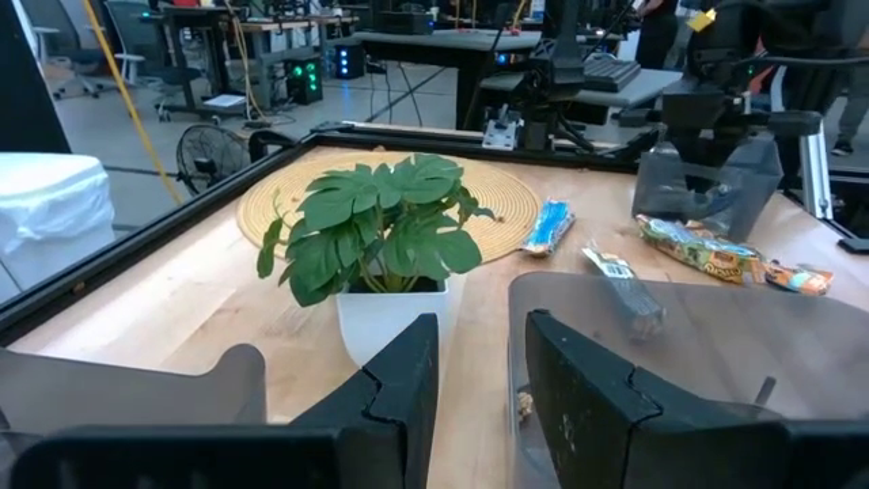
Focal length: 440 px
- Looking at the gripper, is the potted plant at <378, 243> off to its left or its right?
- It's left for the potted plant at <378, 243>.
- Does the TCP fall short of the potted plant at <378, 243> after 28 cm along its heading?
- No
